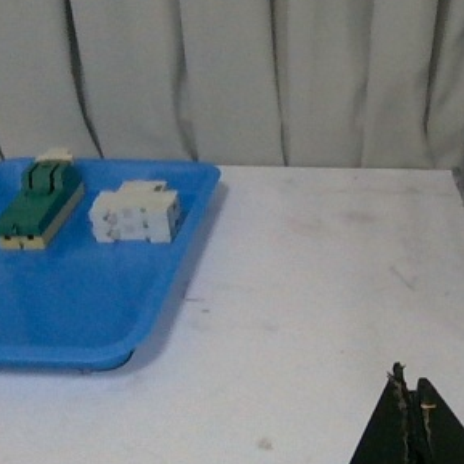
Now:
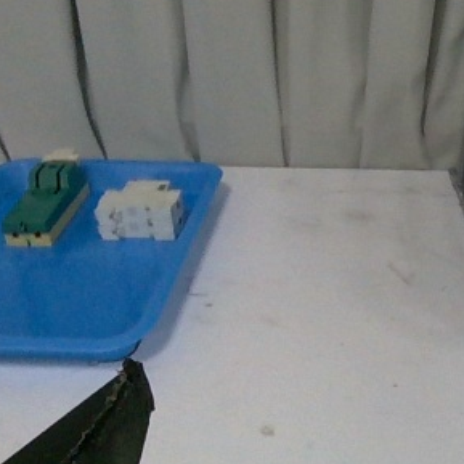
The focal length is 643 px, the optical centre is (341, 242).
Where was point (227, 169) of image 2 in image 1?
[225, 168]
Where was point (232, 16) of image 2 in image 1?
[229, 13]
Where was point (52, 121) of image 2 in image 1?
[46, 120]
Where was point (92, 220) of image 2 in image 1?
[86, 222]
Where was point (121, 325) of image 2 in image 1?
[114, 332]
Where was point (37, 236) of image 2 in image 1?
[30, 239]
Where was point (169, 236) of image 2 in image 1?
[165, 239]
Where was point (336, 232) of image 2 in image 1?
[337, 234]
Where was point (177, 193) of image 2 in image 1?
[173, 194]
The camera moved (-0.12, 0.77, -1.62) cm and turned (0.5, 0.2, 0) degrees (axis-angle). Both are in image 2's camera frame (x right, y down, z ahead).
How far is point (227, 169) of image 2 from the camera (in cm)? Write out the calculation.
Match in image 1: (225, 168)
Lens distortion: small
Corrected for the turn = (225, 168) rotated by (-0.5, -0.2, 0) degrees = (223, 174)
Disparity in y = 174 − 169 = 5 px, too small to triangulate
Depth by eye ≈ 77.9 cm
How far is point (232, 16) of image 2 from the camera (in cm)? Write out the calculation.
Match in image 1: (229, 13)
Lens distortion: small
Corrected for the turn = (229, 13) rotated by (-0.5, -0.2, 0) degrees = (227, 19)
Disparity in x = 227 − 232 = -5 px, too small to triangulate
Depth by eye ≈ 65.2 cm
